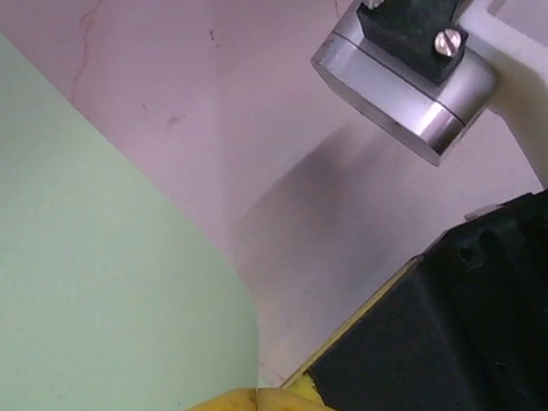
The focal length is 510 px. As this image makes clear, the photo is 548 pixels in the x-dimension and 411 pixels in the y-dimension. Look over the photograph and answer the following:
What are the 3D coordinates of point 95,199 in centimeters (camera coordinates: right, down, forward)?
(-5.2, -0.2, 14.7)

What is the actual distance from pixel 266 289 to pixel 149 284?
0.132 feet

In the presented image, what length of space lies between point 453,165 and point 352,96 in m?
0.12

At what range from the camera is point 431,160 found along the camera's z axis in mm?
133

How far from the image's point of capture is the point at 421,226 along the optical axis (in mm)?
214

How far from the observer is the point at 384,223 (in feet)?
0.67

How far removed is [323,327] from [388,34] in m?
0.10

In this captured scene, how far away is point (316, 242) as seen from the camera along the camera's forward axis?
0.605 ft

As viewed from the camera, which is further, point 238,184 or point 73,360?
point 238,184

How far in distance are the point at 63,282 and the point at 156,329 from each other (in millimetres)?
30

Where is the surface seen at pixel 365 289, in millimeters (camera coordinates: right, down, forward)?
(34, 31, 191)

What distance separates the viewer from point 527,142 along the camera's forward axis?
12.7 cm

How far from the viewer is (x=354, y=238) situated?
194mm

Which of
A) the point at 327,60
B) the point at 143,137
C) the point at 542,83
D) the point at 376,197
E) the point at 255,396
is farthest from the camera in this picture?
the point at 376,197

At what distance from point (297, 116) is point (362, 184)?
3.7 centimetres

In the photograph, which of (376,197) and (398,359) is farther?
(376,197)

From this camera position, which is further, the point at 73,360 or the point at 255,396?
the point at 73,360

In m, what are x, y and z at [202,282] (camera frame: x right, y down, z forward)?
(-0.022, 0.024, 0.158)

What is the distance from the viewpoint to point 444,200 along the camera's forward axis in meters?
0.22

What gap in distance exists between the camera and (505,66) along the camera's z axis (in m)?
0.11

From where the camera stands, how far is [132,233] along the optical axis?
15.0 cm

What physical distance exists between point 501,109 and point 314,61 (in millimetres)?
48

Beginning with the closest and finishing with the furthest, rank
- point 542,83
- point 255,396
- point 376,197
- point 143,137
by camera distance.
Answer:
point 255,396 < point 542,83 < point 143,137 < point 376,197
